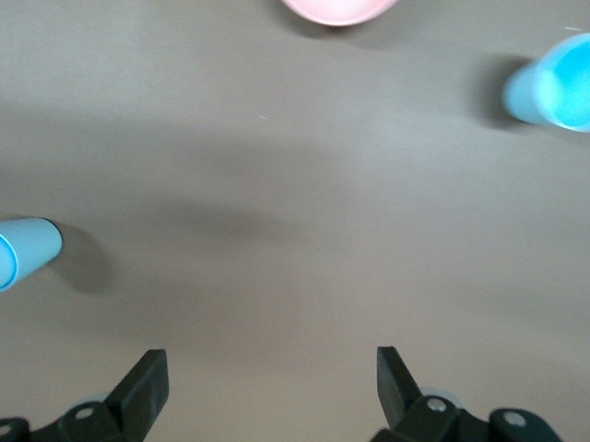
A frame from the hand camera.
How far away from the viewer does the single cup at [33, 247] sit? Looks like 16.2 in.
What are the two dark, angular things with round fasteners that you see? Your gripper's fingers
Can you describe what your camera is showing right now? I see two blue cups lying near the left and right edges of a plain greyish-beige surface, part of a pink round item at the top, and my black gripper fingers at the bottom.
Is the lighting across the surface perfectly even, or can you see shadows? The lighting is uneven, with soft shadows on the surface.
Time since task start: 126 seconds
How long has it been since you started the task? It has been 126 seconds since the task started.
